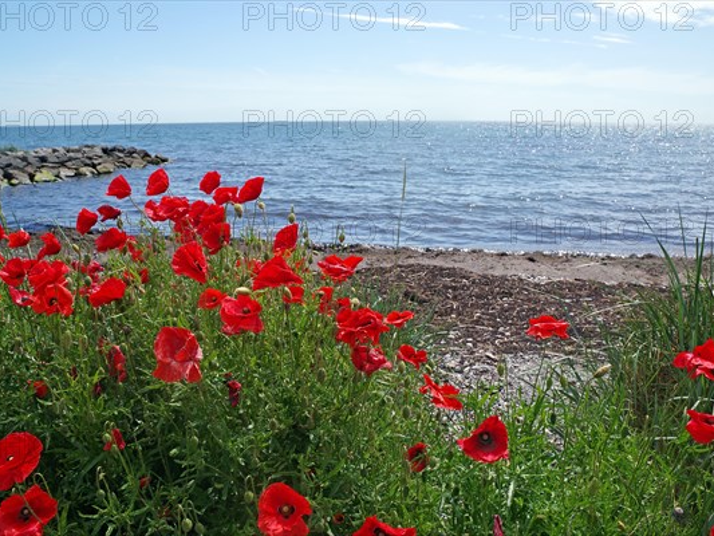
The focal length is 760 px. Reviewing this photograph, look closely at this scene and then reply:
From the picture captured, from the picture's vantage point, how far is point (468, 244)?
14.8 meters

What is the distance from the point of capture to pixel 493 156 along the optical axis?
5053cm

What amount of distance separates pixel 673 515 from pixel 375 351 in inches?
35.4

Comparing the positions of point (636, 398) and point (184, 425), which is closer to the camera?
point (184, 425)

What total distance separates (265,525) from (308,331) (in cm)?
93

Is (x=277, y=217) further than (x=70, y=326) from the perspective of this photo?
Yes

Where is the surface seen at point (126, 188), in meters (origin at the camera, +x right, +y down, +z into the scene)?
(-0.96, -0.33, 3.19)

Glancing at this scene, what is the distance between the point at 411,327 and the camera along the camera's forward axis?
4.61 meters

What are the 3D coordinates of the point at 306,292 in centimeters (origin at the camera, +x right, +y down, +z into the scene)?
(-21, 10, 310)

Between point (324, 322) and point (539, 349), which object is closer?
point (324, 322)

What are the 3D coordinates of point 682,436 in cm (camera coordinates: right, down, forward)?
(102, 52, 235)

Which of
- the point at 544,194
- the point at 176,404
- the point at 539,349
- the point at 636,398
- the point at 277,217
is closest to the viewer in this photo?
the point at 176,404

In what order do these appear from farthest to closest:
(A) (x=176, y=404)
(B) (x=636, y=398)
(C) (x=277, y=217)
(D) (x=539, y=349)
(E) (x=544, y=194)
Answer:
(E) (x=544, y=194), (C) (x=277, y=217), (D) (x=539, y=349), (B) (x=636, y=398), (A) (x=176, y=404)

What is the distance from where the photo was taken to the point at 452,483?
7.42 feet

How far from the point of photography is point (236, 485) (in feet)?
6.90

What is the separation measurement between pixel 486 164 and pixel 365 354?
134ft

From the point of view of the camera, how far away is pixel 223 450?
207cm

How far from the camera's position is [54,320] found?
2542 millimetres

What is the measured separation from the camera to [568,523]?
6.74ft

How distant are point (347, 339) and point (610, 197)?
971 inches

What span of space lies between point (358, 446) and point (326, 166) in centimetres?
3651

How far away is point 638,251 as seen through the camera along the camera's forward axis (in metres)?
14.3

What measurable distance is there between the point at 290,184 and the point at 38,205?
33.8 feet
